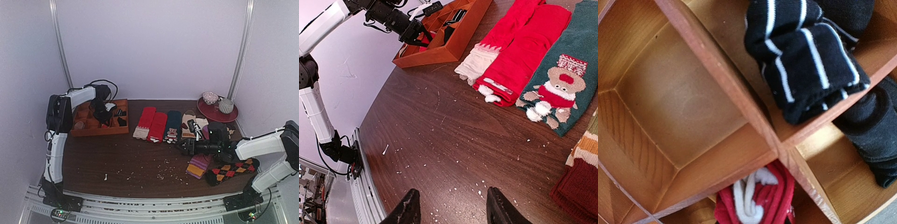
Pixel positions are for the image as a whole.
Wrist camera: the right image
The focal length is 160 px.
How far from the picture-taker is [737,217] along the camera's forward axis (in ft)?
0.201

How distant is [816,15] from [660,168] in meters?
0.125

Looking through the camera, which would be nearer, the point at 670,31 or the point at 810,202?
the point at 670,31

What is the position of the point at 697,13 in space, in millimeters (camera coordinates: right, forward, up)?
(-32, 76, 61)

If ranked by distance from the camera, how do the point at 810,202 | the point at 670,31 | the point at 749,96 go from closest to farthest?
the point at 749,96 < the point at 670,31 < the point at 810,202

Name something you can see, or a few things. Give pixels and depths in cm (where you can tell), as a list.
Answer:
- wooden tray (717,69): 4.3 cm
- cream band (748,198)

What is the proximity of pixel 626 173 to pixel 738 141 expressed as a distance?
71mm

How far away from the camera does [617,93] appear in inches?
3.54

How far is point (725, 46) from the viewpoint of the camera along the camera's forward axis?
8.3cm

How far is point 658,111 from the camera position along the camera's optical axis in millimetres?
95

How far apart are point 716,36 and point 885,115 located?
93 millimetres

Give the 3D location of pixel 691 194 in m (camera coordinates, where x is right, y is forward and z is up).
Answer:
(-0.027, 0.060, -0.035)

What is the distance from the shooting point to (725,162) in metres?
0.069

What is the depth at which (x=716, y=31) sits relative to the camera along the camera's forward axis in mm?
80

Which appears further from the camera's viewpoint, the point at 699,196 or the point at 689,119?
the point at 689,119

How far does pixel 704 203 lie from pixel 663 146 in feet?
0.182

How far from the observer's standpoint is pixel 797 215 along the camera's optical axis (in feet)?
0.363

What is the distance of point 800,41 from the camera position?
4.3 cm
